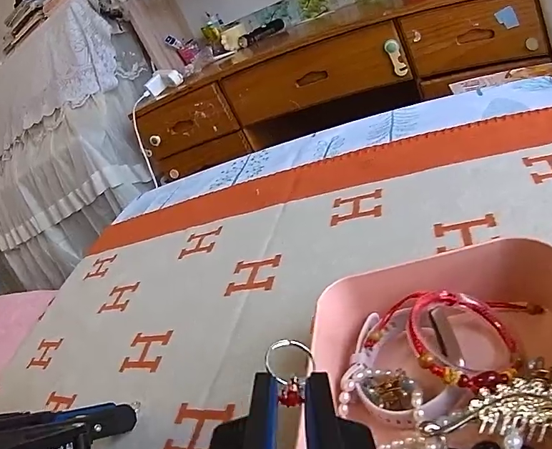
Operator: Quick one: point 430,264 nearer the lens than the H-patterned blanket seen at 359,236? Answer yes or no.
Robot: yes
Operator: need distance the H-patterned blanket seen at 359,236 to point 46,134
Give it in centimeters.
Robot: 144.8 cm
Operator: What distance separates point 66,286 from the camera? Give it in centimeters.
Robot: The depth is 54.6 cm.
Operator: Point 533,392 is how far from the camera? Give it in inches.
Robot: About 5.8 in.
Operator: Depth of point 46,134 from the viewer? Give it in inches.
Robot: I'd say 55.9 in.
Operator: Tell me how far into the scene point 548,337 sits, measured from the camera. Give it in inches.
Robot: Point 548,337 sits about 7.3 in away.
